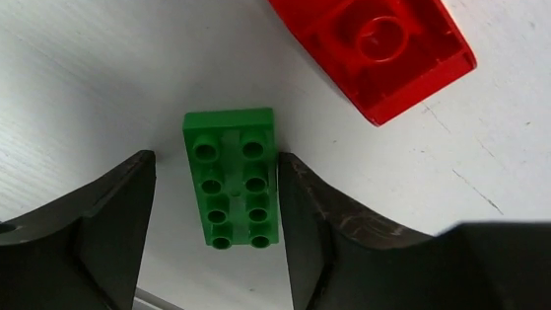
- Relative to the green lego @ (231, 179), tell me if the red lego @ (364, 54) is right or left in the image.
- right
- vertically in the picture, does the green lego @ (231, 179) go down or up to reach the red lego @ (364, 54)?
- up
